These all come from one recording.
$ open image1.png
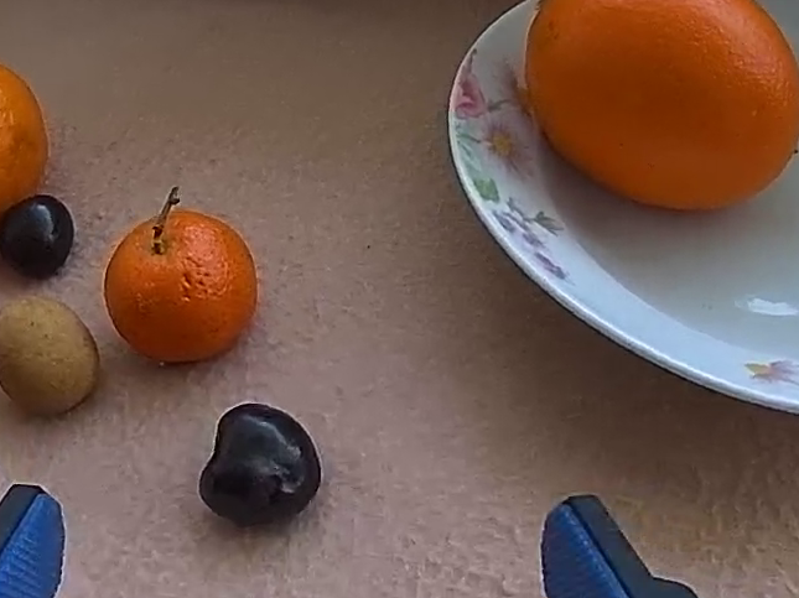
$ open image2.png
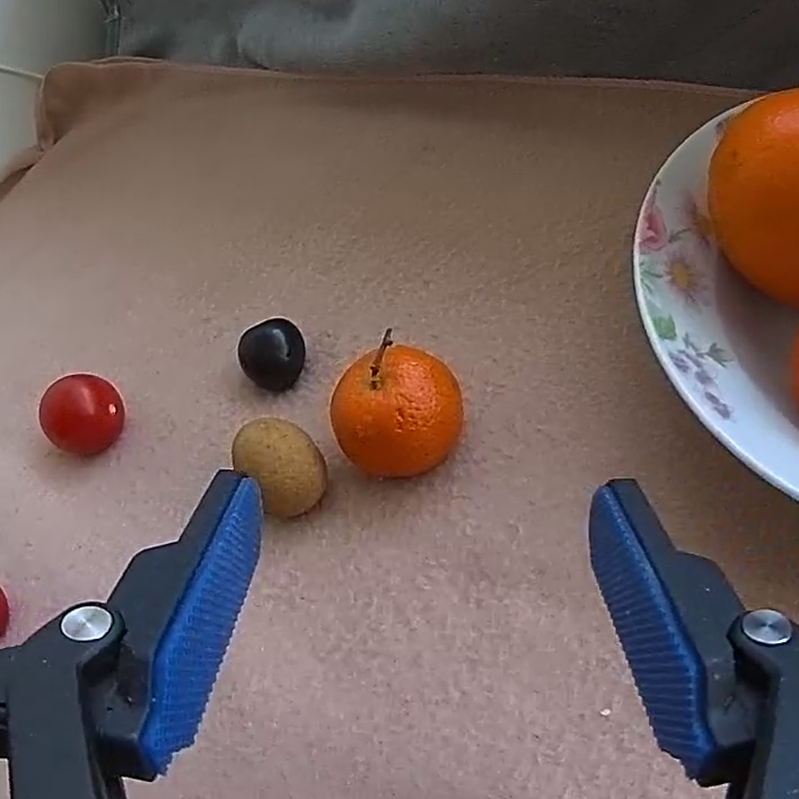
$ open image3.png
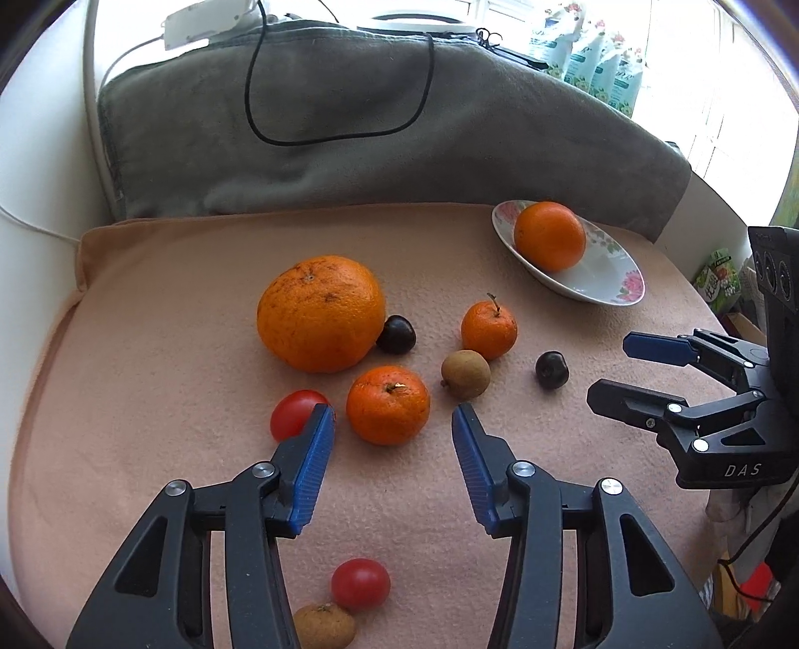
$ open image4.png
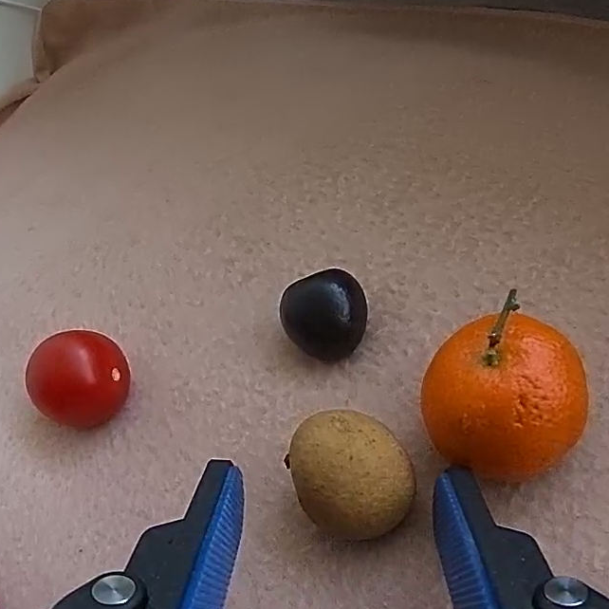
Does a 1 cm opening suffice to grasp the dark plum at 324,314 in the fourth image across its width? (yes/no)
no
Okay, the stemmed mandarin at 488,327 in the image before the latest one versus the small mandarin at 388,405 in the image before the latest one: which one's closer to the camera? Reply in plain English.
It's the small mandarin.
